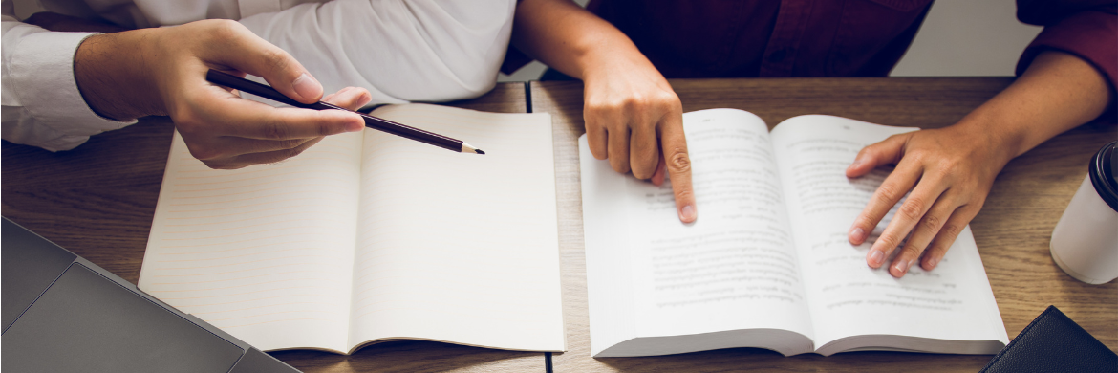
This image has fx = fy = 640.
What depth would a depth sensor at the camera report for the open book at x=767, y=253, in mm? 411 mm
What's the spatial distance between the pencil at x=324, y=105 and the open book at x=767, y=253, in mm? 290 mm
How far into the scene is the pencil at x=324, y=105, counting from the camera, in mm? 386 mm
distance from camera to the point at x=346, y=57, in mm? 463 mm
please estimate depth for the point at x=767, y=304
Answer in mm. 389 mm
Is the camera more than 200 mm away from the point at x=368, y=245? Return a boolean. true
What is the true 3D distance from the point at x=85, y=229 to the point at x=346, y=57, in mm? 209 mm
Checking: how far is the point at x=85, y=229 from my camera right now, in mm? 435 mm
